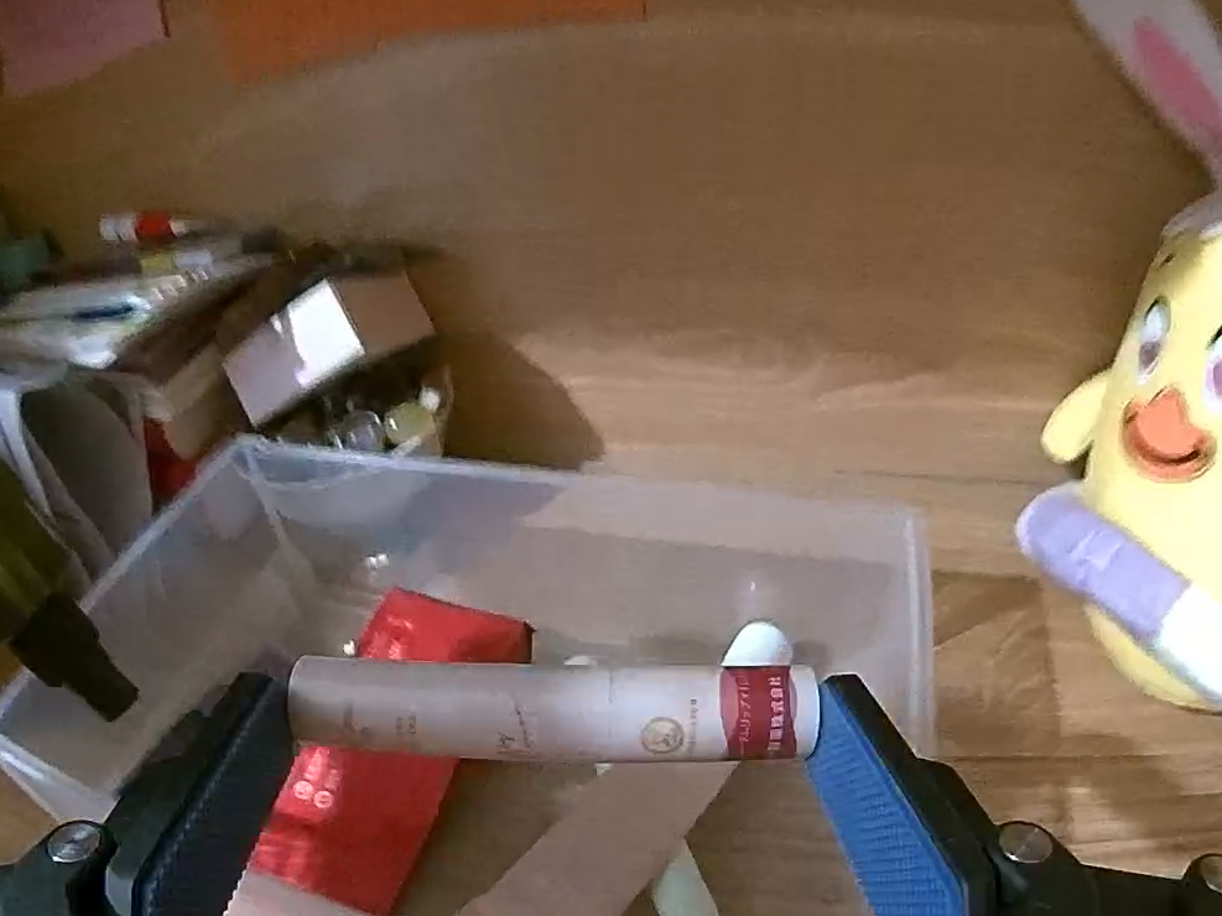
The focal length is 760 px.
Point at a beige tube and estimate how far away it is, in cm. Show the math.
Pixel: (443, 708)
Edges: (552, 760), (554, 667)
Size in pixels = sqrt((554 - 552)^2 + (760 - 667)^2) = 93 px
Actual size ≈ 1.5 cm
Depth = focal length * actual size / size in pixels = 760 * 1.5 / 93 = 12.3 cm
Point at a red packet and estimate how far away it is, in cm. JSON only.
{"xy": [347, 832], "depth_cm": 20.0}
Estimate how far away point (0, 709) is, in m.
0.178
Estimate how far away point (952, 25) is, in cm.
20.6
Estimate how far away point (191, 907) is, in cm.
7.0
